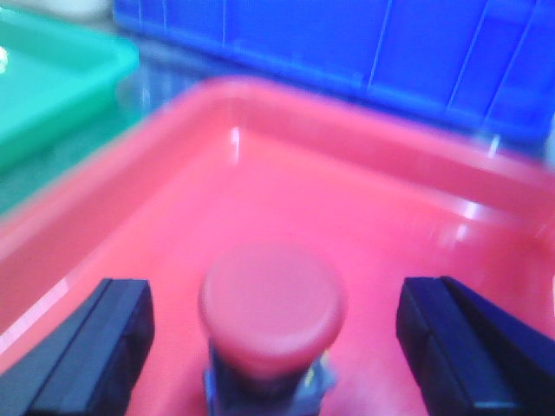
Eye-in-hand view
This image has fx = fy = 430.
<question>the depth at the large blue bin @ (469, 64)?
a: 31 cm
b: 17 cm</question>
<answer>a</answer>
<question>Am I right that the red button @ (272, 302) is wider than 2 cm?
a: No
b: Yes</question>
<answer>b</answer>
